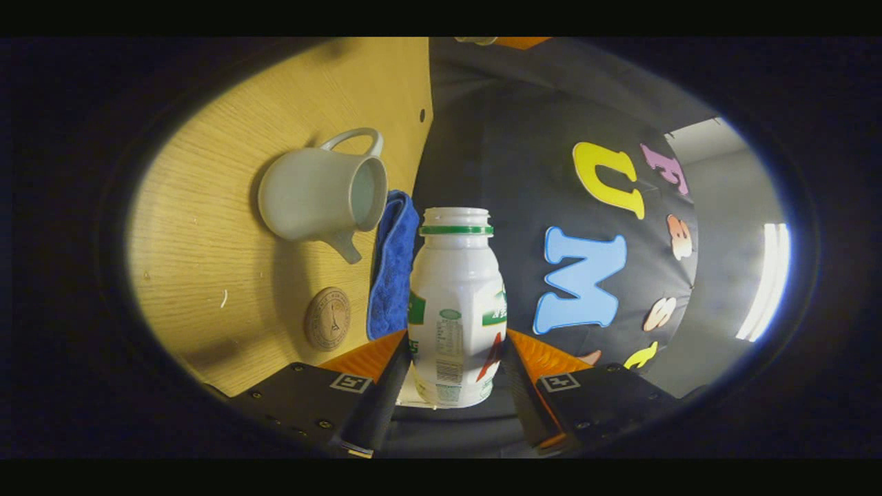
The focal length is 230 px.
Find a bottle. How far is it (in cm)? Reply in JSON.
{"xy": [457, 311], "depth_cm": 10.5}
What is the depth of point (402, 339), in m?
0.13
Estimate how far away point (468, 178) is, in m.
0.57
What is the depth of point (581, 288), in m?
0.54
